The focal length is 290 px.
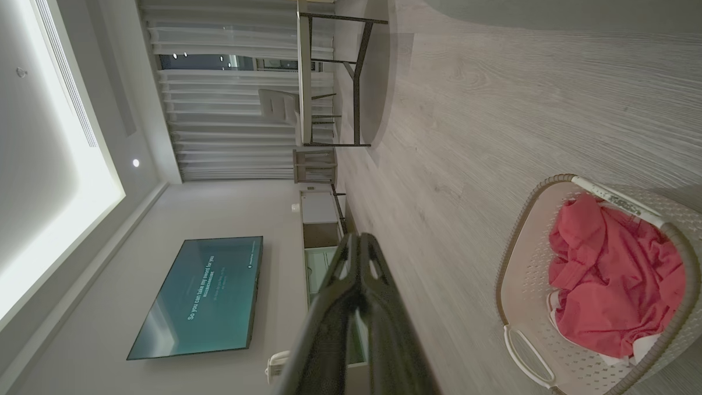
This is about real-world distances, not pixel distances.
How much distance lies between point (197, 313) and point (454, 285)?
7.201ft

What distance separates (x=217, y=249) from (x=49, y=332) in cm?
135.1

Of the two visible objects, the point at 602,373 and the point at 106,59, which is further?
the point at 106,59

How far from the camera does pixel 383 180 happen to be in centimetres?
173.5

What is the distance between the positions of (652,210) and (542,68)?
1.314 feet

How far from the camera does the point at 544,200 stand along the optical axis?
0.428m

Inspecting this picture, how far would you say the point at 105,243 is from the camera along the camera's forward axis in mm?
3187

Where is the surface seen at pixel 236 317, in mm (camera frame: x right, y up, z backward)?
(-913, -955, -2314)

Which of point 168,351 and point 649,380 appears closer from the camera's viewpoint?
point 649,380

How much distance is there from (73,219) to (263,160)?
225.2 centimetres

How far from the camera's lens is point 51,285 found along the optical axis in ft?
8.066

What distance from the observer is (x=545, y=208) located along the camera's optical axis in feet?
1.436

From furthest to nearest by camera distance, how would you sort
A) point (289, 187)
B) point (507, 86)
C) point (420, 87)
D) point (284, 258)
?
point (289, 187)
point (284, 258)
point (420, 87)
point (507, 86)

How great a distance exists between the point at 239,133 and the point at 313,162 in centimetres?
118.2

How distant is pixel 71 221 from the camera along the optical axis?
2.847 m

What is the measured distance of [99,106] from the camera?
3190mm

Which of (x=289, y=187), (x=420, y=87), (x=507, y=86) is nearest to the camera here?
(x=507, y=86)

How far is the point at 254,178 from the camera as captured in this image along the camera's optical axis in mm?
4502

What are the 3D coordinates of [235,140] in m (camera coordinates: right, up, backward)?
(-1.685, 0.831, -4.229)

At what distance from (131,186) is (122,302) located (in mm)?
1795

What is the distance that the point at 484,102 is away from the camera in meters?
0.750

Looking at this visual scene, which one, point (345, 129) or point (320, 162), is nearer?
point (345, 129)

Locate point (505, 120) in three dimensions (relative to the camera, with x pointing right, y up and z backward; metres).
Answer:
(0.372, 0.186, -0.681)
